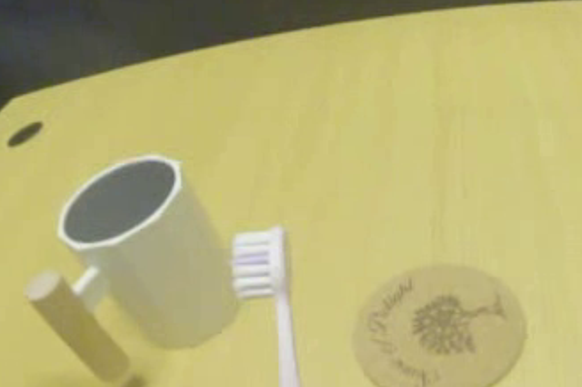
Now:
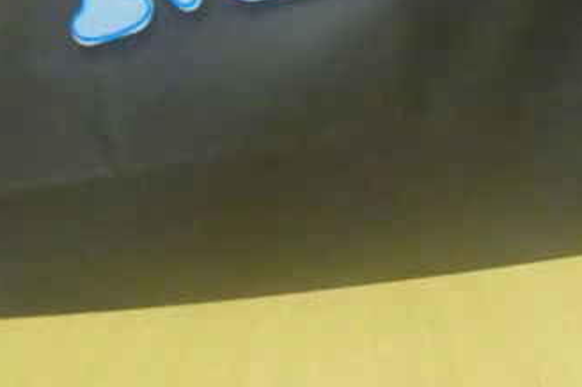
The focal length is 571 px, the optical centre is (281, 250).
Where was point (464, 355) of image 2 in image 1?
out of view
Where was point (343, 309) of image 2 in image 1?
[489, 35]
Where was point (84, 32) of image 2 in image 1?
out of view
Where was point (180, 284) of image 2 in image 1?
[318, 23]
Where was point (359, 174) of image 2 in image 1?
out of view
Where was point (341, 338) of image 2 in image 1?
[492, 55]
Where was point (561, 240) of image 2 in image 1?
out of view
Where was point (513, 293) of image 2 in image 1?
out of view
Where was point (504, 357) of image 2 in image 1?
out of view
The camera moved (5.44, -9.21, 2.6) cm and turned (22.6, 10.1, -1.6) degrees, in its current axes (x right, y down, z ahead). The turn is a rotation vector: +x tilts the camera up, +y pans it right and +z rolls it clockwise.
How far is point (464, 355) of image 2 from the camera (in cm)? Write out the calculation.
In image 1: out of view, so can't triangulate
Estimated depth ~ 47.5 cm
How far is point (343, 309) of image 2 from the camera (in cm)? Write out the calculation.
In image 1: (489, 35)
Lens distortion: too large to triangulate
Estimated depth ~ 60.1 cm
